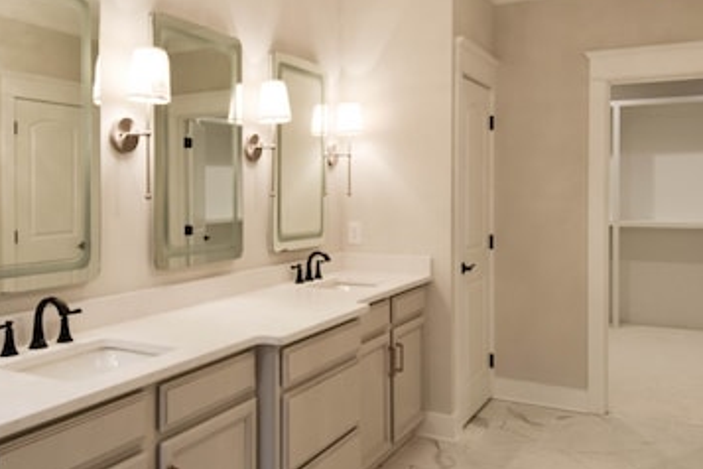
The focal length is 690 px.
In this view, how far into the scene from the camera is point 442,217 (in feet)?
12.6

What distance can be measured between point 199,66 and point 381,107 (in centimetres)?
143

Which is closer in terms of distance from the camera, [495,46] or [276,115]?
[276,115]

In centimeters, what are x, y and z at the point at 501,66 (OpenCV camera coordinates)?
(95, -109, 458)

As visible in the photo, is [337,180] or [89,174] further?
[337,180]

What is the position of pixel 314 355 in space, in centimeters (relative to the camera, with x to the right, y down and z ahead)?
(-14, 43, 246)

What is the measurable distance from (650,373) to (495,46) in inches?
107

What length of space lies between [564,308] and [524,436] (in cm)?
89

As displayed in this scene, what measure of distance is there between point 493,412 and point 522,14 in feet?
8.13

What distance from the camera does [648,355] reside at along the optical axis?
604cm

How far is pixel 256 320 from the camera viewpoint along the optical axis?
8.18 ft

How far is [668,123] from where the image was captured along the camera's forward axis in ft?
23.4

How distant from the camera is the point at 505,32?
15.0 feet

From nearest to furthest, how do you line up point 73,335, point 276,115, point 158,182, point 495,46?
point 73,335 < point 158,182 < point 276,115 < point 495,46

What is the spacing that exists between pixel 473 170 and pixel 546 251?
2.46 ft

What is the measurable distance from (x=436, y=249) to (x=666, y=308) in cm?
419

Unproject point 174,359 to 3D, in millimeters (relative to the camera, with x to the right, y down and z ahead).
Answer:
(-489, 344, 1870)

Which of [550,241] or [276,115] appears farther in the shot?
[550,241]

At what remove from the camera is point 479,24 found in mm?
4274

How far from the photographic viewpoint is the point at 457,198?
12.9 feet

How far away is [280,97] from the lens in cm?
312

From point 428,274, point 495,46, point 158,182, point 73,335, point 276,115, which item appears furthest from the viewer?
point 495,46

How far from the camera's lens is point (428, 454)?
12.1 ft
